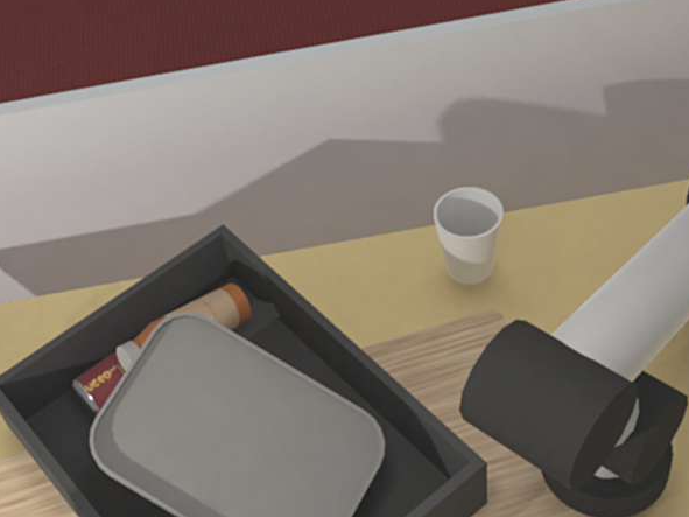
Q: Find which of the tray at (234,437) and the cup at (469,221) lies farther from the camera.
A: cup
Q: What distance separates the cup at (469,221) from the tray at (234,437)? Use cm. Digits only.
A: 37.3
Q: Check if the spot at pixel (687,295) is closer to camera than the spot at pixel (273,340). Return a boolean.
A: True
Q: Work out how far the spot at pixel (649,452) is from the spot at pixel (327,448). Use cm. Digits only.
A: 28.3
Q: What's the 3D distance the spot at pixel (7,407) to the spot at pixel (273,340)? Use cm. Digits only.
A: 28.2
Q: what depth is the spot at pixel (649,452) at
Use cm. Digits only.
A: 101.6
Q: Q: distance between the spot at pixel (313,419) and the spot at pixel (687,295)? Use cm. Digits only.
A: 34.6
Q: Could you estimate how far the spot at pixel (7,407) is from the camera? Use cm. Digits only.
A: 113.6
